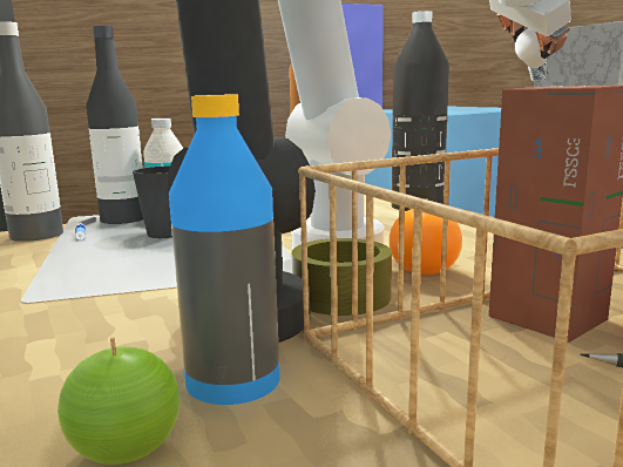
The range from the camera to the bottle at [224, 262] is 14 in.
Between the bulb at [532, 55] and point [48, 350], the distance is 29 in.
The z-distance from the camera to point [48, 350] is 19 in.
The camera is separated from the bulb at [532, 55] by 33 in.
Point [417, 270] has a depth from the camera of 13 in.
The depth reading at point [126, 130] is 35 in.
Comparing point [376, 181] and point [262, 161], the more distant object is point [376, 181].
